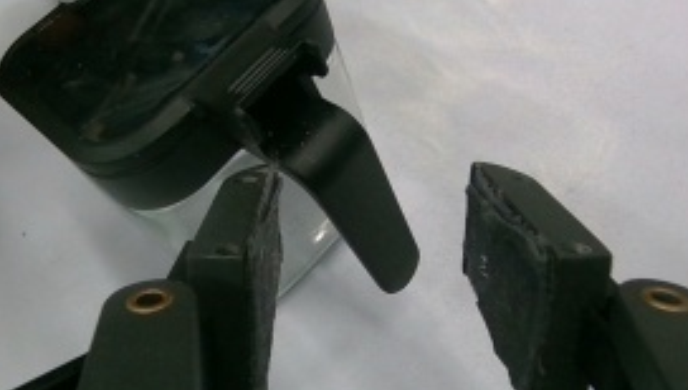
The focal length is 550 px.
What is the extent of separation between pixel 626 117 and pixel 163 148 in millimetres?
154

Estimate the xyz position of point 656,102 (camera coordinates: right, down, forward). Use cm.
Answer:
(10.6, -3.1, 18.7)

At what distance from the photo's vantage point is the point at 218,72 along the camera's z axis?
11.1 centimetres

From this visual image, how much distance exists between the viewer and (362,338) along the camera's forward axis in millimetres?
168

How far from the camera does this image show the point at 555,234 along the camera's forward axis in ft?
0.248

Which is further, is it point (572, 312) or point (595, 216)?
point (595, 216)

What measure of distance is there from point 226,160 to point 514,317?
6.4cm

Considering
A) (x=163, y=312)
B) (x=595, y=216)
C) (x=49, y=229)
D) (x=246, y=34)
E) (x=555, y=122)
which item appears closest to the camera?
(x=163, y=312)

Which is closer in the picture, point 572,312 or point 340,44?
point 572,312

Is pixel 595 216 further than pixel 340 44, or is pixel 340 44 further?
pixel 340 44

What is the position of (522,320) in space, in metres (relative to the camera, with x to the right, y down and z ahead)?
(0.026, 0.018, 0.080)

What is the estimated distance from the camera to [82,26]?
0.464ft

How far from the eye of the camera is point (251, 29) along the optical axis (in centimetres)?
11.5

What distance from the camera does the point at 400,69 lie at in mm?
227

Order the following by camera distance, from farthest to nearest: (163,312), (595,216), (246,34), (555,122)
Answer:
(555,122) > (595,216) > (246,34) > (163,312)

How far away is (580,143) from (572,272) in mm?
129

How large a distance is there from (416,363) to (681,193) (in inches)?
3.75

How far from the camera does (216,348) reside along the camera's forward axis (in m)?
0.071

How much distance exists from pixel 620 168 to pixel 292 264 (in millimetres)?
110

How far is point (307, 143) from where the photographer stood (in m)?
0.101

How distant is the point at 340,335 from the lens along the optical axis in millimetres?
170

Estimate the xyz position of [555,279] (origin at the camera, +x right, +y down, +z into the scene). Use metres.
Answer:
(0.027, 0.011, 0.072)

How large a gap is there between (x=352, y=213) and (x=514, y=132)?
99 millimetres
